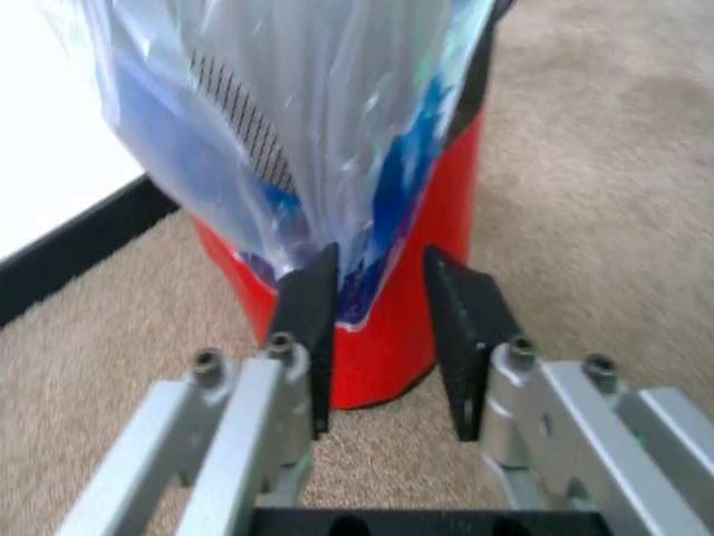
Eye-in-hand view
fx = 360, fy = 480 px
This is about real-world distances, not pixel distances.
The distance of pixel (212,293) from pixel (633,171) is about 44 centimeters.
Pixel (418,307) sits 22 centimeters from the camera.
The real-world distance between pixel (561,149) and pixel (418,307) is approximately 30 centimeters.
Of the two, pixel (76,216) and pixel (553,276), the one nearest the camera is pixel (553,276).
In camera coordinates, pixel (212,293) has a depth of 37 centimeters.
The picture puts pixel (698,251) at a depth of 30 centimeters.
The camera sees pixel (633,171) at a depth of 37 centimeters.
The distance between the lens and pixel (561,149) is 41 centimeters.
